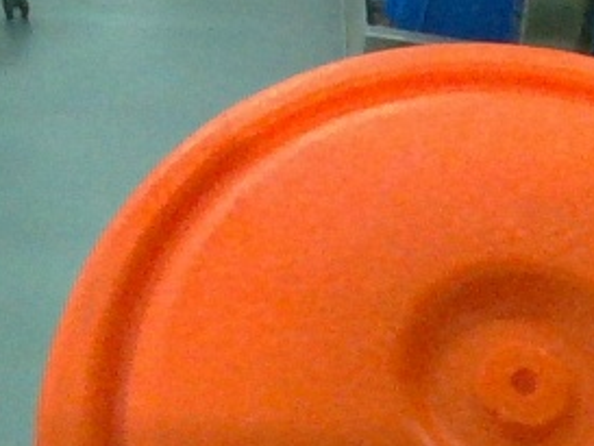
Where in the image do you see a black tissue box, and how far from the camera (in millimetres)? I don't see the black tissue box anywhere in the frame.
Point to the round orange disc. (529, 403)
